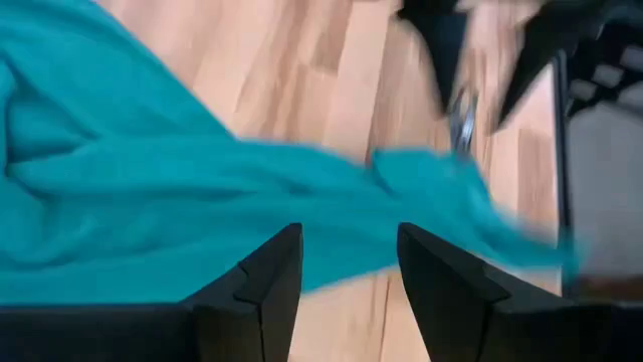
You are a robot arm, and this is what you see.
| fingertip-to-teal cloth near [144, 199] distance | 22.0 centimetres. |
